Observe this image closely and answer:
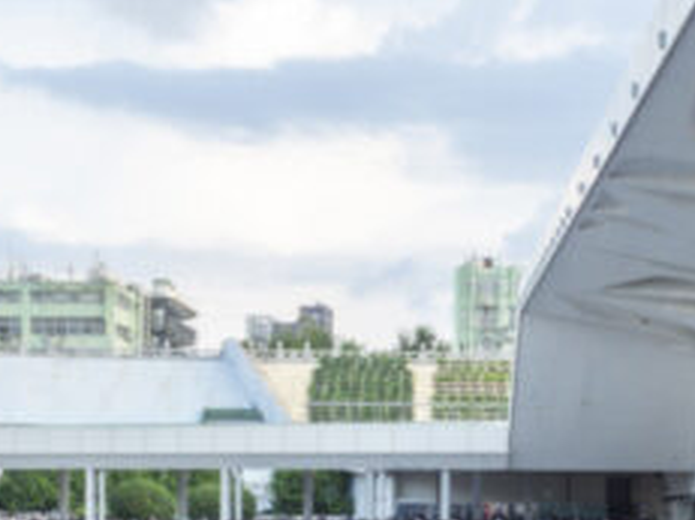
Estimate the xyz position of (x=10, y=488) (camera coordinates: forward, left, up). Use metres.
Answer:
(76.78, 12.54, -8.51)

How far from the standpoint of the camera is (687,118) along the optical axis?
933 inches

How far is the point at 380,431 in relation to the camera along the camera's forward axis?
5762 centimetres

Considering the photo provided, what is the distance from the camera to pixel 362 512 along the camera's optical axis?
72092 mm

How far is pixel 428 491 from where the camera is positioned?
67.6 meters

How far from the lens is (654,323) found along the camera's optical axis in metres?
47.8

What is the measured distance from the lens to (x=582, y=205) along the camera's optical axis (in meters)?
31.3

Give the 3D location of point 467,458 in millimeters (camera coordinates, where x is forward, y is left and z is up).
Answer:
(56714, -3334, -5486)

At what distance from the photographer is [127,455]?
193 feet

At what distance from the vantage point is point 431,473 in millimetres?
67493

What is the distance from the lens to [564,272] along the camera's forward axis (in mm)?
40164
